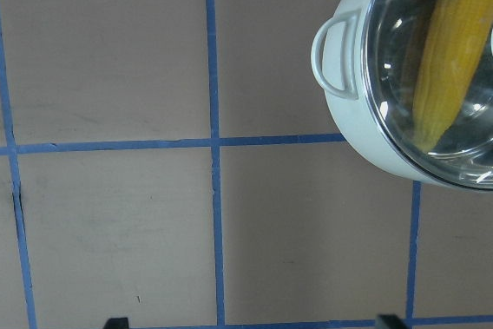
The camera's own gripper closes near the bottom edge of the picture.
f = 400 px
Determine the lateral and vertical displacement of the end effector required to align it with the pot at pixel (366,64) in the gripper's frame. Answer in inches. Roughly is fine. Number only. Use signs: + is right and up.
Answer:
[+4, +5]
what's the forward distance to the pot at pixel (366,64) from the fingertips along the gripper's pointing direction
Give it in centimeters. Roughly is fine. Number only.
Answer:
18
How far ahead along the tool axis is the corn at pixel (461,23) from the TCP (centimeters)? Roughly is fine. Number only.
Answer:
22
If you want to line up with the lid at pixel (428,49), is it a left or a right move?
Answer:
right
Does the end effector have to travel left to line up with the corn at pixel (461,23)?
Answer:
No.
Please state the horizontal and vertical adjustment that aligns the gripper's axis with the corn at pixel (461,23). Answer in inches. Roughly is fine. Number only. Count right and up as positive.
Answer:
[+8, +7]
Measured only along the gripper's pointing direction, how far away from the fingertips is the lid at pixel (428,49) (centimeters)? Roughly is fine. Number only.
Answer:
24
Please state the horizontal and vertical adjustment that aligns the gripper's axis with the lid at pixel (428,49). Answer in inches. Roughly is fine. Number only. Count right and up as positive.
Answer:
[+7, +6]
